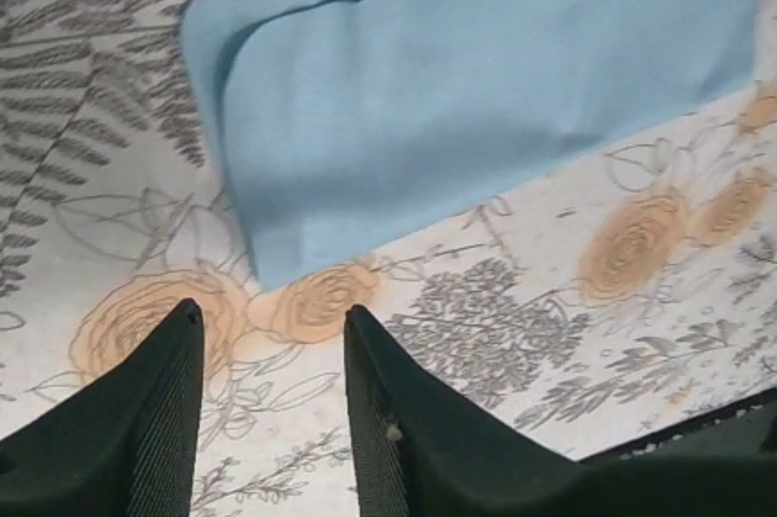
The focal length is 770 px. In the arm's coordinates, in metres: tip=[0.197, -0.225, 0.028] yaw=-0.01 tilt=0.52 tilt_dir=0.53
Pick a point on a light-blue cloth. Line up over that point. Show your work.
Light-blue cloth: pixel (517, 20)
Spot straight below the gripper: (231, 253)
Offset right in the image ≈ 0.063 m
Offset up in the image ≈ 0.045 m
Image right, in the arm's axes = (cos(yaw), sin(yaw)) = (cos(-0.01), sin(-0.01)) = (1.000, -0.010)
Image up, in the arm's axes = (-sin(yaw), cos(yaw)) = (0.010, 1.000)
Move = offset right × image right + offset up × image up = 0.063 × (1.000, -0.010) + 0.045 × (0.010, 1.000) = (0.063, 0.044) m
Goal = tip + move = (0.197, -0.225) + (0.063, 0.044) = (0.260, -0.181) m
Length of the move = √(0.063² + 0.044²) = 0.077 m
Already lined up (within 0.02 m)? 0.077 ≥ 0.02, so no
